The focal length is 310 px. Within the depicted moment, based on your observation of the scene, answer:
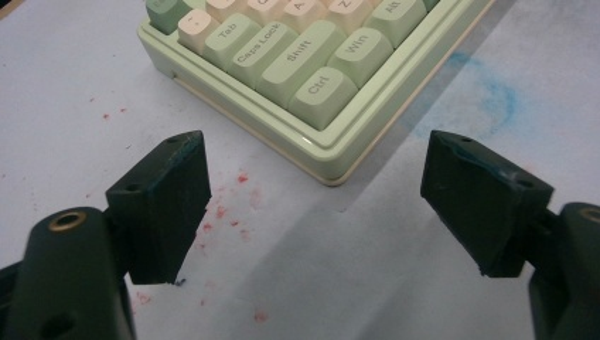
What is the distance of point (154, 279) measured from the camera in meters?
0.076

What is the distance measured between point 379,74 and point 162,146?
8.2cm

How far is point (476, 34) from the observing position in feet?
0.462

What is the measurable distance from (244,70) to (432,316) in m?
0.114

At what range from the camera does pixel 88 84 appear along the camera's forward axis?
0.206m

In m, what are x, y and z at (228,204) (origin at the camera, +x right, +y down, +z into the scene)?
(-0.032, 0.015, 0.135)

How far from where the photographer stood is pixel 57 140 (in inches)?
7.37

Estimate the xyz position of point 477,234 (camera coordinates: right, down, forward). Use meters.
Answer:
(0.047, 0.017, 0.081)

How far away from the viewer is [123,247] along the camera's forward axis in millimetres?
71

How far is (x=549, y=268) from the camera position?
0.065 m

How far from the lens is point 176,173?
0.083m

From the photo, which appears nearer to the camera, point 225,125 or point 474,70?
point 474,70

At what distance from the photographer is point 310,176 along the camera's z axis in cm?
13.1

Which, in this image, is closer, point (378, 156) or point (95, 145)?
point (378, 156)

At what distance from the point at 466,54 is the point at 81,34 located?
10.79 inches

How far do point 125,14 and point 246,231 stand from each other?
21.5cm

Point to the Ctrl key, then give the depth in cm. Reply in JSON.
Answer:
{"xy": [321, 88], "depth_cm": 11.3}

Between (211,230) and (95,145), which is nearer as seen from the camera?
(211,230)
